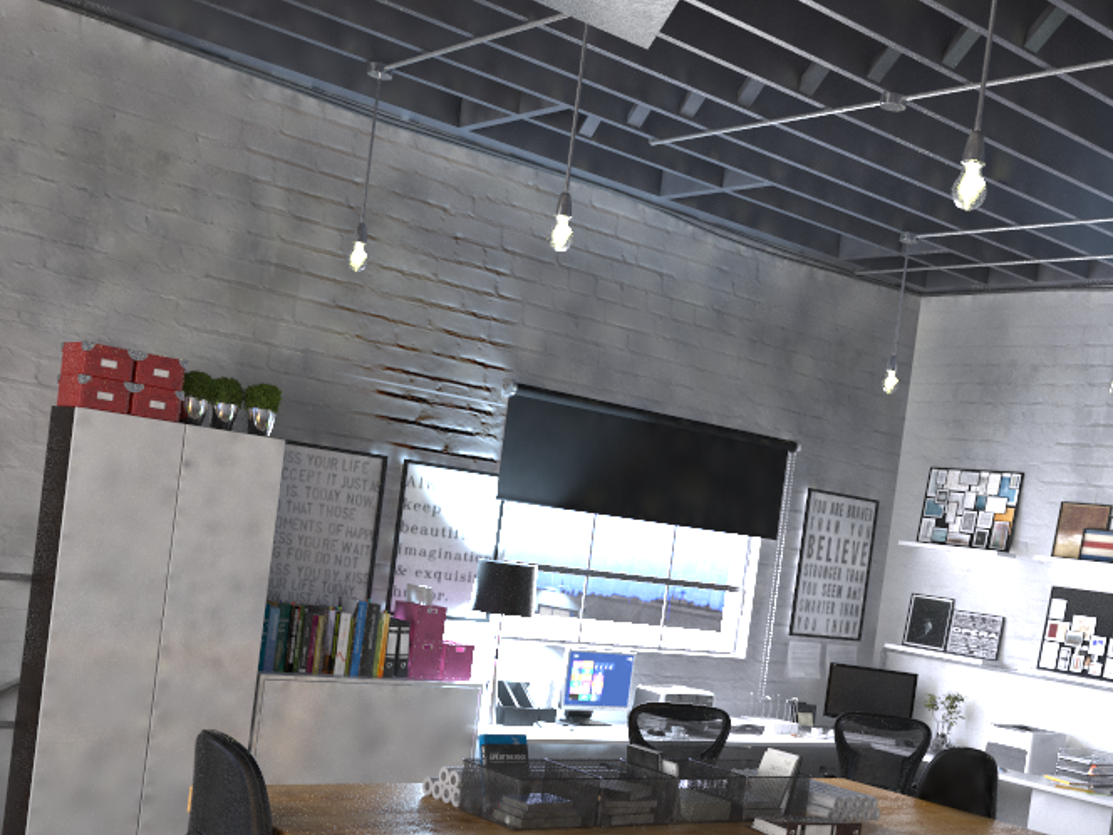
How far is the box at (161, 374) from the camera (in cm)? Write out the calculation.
Edge pixels: (133, 368), (184, 375)
True size ~ 21.1 cm
Apparent size = sqrt((184 - 133)**2 + (375 - 368)**2) = 51 px
Focal length ~ 1490 px
Distance from the camera = focal length * true size / apparent size = 1490 * 21.1 / 51 = 616.5 cm
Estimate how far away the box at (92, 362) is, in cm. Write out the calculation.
Edge pixels: (61, 358), (133, 365)
True size ~ 29.1 cm
Apparent size = sqrt((133 - 61)**2 + (365 - 358)**2) = 72 px
Distance from the camera = focal length * true size / apparent size = 1490 * 29.1 / 72 = 602.2 cm
